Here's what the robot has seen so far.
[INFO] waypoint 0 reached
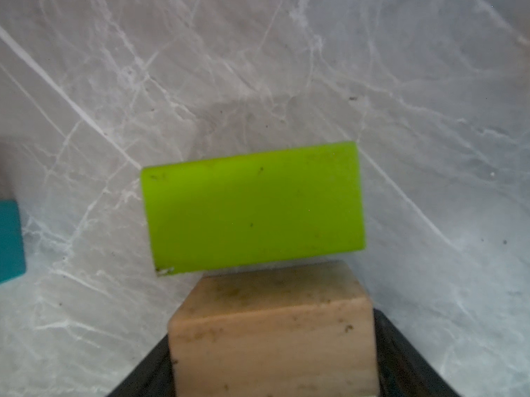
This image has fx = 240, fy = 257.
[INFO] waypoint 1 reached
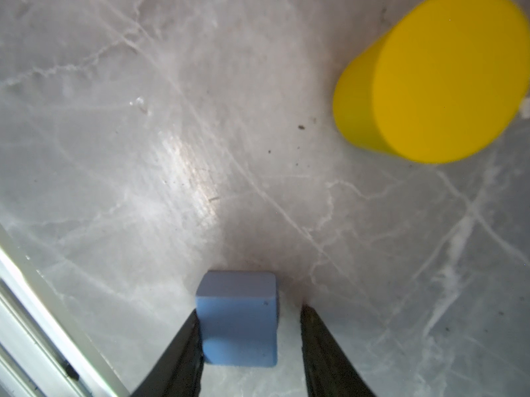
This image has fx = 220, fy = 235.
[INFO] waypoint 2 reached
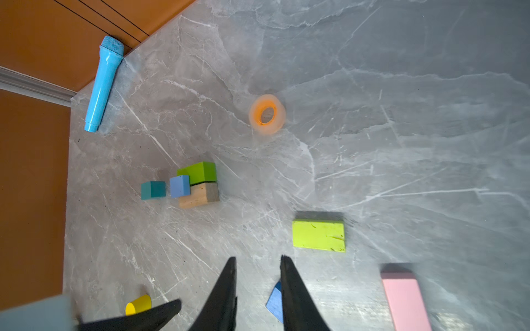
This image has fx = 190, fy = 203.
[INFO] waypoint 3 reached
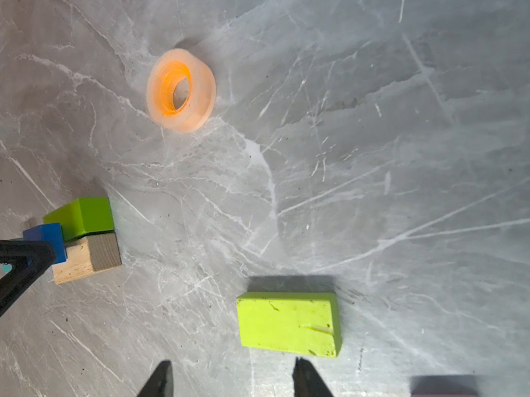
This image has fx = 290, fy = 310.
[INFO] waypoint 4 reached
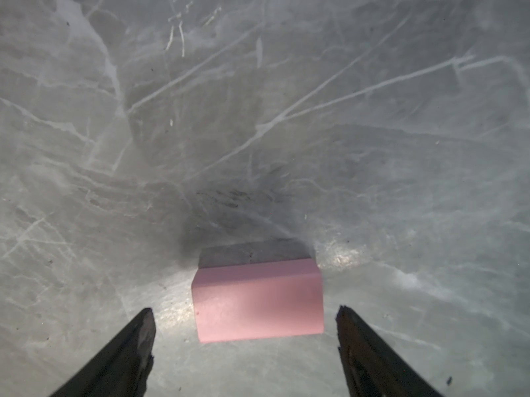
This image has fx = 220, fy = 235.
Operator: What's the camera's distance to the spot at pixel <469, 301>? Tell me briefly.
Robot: That's 13.0cm.
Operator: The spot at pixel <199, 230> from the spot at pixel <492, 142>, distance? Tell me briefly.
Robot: It comes to 14.6cm.
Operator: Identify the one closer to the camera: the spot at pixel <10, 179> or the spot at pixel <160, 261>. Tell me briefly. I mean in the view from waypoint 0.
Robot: That would be the spot at pixel <160, 261>.
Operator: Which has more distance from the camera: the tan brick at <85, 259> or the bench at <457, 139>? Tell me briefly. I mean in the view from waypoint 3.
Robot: The tan brick sits farther back.
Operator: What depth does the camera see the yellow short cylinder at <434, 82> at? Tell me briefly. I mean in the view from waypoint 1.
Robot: Roughly 4.6cm.
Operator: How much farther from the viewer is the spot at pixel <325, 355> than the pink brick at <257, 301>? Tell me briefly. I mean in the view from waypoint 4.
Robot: 2.7cm, approximately.
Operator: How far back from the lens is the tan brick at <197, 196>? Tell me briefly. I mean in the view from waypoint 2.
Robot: That's 29.1cm.
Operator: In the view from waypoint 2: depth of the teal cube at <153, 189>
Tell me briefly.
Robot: About 34.7cm.
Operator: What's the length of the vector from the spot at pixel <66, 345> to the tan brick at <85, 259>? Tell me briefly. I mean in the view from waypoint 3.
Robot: Looks like 13.6cm.
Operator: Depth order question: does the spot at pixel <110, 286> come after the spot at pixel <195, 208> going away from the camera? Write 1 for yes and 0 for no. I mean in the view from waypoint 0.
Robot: 1
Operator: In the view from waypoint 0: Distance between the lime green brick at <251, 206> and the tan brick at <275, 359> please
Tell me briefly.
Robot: It comes to 4.0cm.
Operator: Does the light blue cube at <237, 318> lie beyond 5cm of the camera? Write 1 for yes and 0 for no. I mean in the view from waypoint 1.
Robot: 1
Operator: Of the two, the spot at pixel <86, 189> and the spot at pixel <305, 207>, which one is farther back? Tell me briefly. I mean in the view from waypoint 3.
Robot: the spot at pixel <86, 189>
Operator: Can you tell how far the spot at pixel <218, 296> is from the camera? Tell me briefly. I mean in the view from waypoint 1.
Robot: The spot at pixel <218, 296> sits about 7.9cm away.
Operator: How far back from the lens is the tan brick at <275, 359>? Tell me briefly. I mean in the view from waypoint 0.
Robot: Roughly 6.6cm from the viewpoint.
